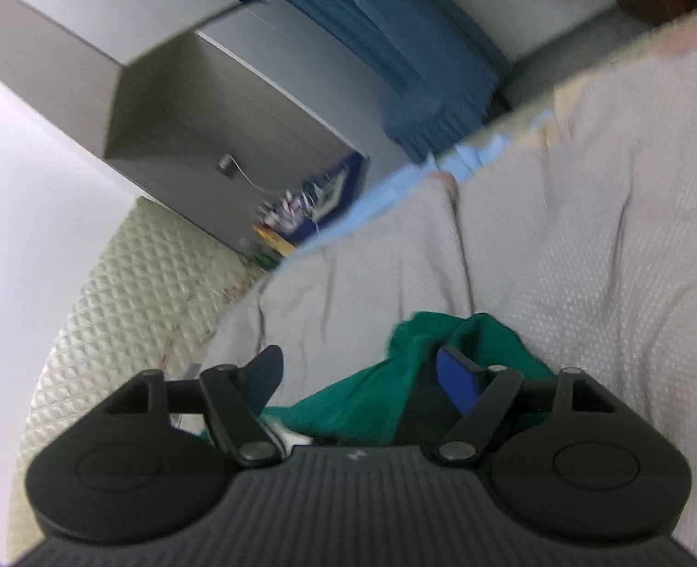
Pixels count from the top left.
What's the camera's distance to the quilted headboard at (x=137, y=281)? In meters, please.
Close to 1.05 m.

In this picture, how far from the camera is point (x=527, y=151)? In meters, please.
I'd say 0.34 m.

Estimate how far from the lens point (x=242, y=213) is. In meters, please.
About 1.47 m.

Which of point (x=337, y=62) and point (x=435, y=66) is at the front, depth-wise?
Should be point (x=435, y=66).

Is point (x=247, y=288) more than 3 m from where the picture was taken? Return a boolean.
false

